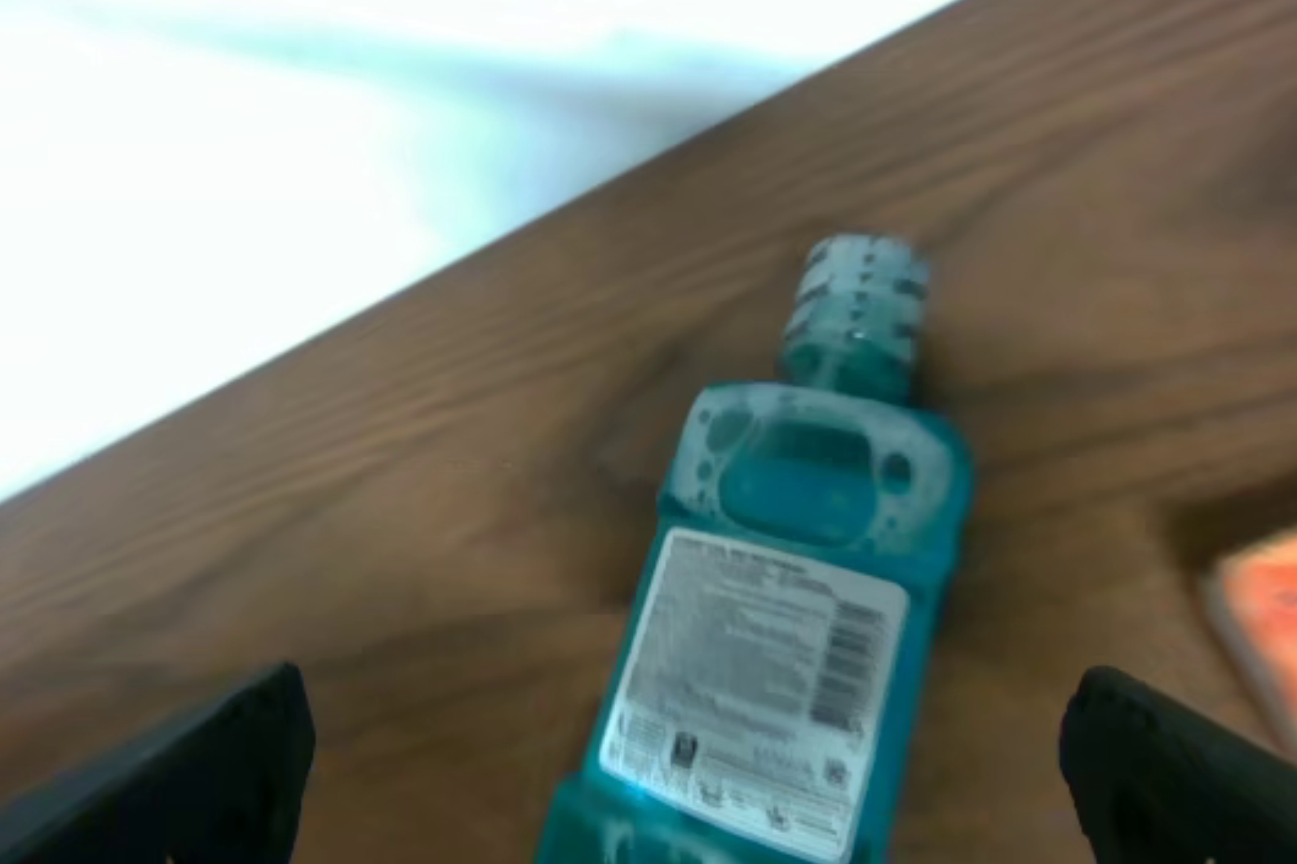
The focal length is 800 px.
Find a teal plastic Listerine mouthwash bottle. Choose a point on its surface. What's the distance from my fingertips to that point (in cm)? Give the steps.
Where the fingertips would meet: pixel (671, 711), depth ≈ 9.5 cm
Teal plastic Listerine mouthwash bottle: pixel (742, 767), depth ≈ 16.4 cm
Ahead = object depth - fingertip depth = 16.4 - 9.5 = 6.9 cm
Right of the fingertips ≈ 1.4 cm
Down from the fingertips ≈ 3.6 cm
Straight-line distance = √(ahead² + right² + down²) = √(6.9² + 1.4² + 3.6²) = 7.9 cm
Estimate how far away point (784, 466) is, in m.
0.183
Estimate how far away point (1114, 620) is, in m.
0.179
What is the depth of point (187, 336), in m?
0.301
